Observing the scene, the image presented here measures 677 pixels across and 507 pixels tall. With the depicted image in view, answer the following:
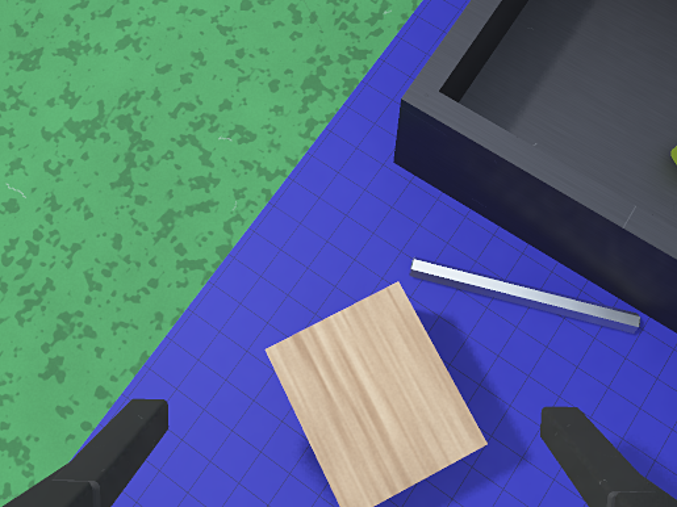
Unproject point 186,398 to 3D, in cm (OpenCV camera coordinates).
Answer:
(-5.0, 4.8, 20.5)

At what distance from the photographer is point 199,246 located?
218mm

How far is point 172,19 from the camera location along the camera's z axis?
24.3 cm

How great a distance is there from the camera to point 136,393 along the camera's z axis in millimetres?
206

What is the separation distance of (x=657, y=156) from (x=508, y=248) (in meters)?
0.063

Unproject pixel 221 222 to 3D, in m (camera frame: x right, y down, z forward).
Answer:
(-0.041, -0.011, 0.220)

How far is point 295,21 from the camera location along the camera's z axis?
0.240 metres

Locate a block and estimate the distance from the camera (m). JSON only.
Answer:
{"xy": [375, 399], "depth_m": 0.165}

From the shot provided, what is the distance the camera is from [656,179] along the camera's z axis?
0.215m

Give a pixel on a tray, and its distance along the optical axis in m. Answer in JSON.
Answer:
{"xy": [661, 78], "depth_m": 0.225}

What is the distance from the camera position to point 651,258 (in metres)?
0.171

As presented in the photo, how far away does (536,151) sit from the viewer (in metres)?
0.173

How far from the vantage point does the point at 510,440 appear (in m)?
0.197
